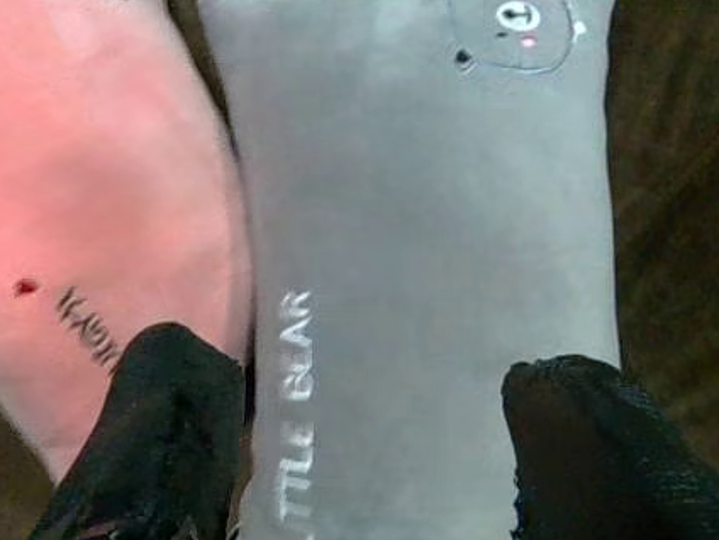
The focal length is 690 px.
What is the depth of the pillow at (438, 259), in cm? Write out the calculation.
Real span ≈ 20.4 cm
Opposite edges: (256, 271), (611, 249)
Span in pixels = √((611 - 256)² + (271 - 249)²) = 356 px
Depth = focal length · real span / span in pixels = 690 · 20.4 / 356 = 39.5 cm
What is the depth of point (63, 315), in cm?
35.8
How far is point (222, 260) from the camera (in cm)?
42.3
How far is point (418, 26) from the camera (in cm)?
37.9
